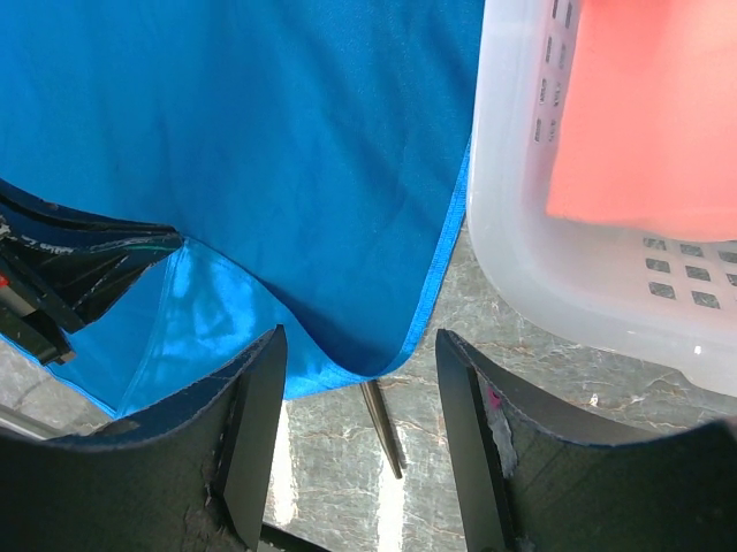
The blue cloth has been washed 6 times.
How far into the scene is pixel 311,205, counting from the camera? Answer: 265 mm
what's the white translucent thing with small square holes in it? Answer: A plastic basket
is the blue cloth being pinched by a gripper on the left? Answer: Yes, a black gripper on the left is holding part of it.
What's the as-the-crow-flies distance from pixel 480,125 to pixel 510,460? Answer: 82 mm
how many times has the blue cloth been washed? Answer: It has been washed 6 times.
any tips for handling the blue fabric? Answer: Grip it by an edge or corner and lift slowly so it doesn't bunch up or slip.
